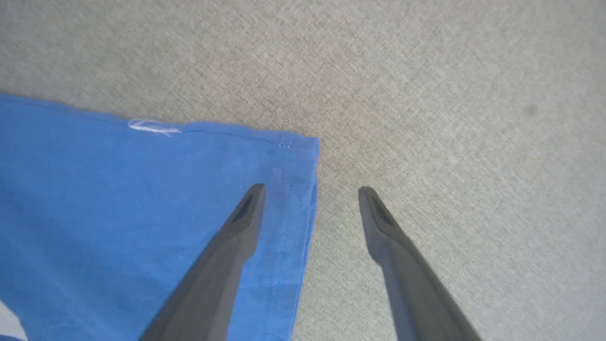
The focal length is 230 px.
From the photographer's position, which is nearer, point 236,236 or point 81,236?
point 236,236

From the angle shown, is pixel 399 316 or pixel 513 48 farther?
pixel 513 48

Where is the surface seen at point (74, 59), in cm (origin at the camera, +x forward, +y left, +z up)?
(11.8, 12.0, 5.8)

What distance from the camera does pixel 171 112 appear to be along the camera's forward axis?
12.5cm

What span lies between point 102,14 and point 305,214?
151mm

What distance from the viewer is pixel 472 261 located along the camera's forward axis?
153mm

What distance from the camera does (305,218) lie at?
13.8 cm

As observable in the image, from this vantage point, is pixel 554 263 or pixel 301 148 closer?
pixel 301 148

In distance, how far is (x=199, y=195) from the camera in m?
0.134

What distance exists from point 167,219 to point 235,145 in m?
0.060

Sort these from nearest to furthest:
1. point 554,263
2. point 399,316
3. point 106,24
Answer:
point 399,316
point 106,24
point 554,263

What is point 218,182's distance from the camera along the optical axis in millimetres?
133

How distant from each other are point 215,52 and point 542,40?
0.199m

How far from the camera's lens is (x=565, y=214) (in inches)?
6.14

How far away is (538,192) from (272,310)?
0.625 ft

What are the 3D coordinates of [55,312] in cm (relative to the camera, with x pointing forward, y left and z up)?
(13.6, 15.4, -8.9)

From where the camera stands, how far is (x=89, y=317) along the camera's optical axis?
0.140m

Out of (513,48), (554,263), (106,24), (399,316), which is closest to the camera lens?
(399,316)

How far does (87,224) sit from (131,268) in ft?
0.117

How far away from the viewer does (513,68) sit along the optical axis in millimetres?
138

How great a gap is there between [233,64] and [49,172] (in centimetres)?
11.7

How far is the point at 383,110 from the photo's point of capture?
13.3 centimetres

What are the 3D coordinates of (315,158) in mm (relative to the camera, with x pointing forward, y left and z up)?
(132, -7, 6)
